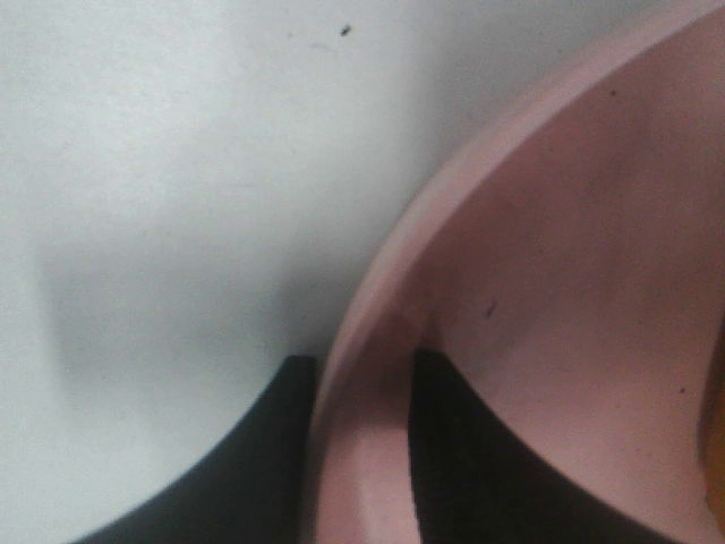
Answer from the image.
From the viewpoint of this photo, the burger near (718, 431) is 12.8 cm away.
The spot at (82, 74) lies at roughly 9.3 cm from the camera.
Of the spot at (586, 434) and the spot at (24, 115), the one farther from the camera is the spot at (586, 434).
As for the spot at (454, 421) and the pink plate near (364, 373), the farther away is the pink plate near (364, 373).
